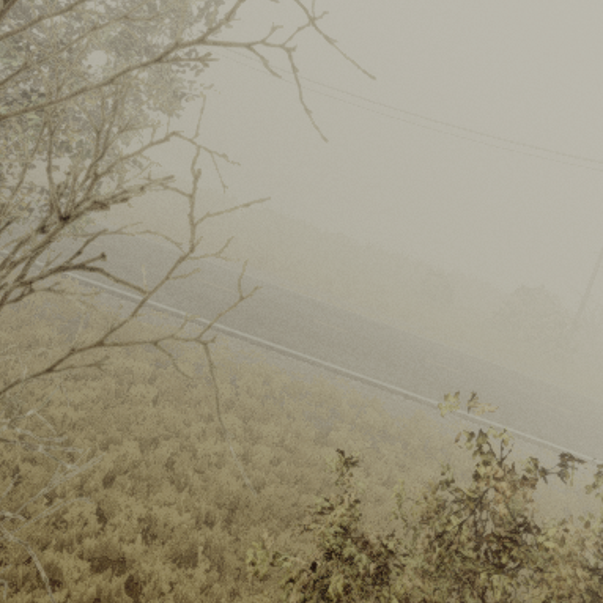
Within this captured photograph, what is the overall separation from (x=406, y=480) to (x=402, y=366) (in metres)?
7.40

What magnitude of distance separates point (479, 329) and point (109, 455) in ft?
77.4

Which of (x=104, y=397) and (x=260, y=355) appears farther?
(x=260, y=355)

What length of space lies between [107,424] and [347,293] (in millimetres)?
17257

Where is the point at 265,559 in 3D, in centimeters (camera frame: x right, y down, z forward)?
(-34, 287, 635)

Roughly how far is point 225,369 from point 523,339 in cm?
2088

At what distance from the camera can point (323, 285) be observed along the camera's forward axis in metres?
27.6

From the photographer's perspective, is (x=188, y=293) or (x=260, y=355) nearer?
(x=260, y=355)

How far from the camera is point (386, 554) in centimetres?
628

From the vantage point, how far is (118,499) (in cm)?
955

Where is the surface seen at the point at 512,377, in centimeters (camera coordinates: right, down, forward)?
(971, 341, 2261)

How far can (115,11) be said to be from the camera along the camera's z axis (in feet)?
36.5

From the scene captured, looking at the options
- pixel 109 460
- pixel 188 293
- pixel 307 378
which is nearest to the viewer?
pixel 109 460

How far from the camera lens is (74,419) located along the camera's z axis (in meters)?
11.2

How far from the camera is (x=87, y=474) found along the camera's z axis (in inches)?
409

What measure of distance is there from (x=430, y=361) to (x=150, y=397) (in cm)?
1211

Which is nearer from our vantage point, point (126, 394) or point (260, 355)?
point (126, 394)

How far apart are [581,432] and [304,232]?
23.5 meters

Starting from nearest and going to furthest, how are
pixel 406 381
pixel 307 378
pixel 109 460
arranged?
pixel 109 460, pixel 307 378, pixel 406 381

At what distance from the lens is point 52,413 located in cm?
1129
